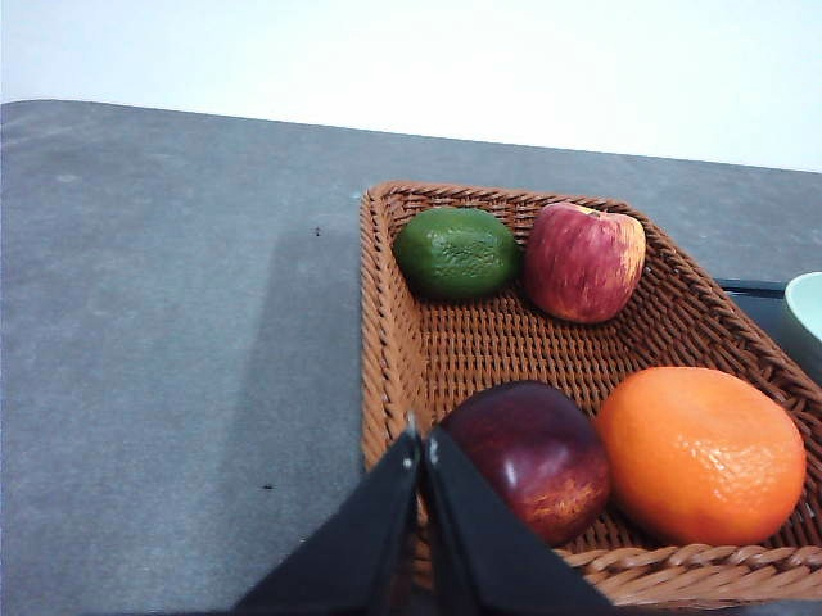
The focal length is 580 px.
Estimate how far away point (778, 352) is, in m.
0.28
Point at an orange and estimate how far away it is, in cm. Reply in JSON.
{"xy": [701, 454], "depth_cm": 21.0}
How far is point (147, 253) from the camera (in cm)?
40.6
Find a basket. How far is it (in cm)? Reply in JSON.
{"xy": [385, 335], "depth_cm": 24.7}
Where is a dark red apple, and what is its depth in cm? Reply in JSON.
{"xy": [538, 457], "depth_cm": 19.6}
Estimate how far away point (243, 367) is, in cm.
32.0
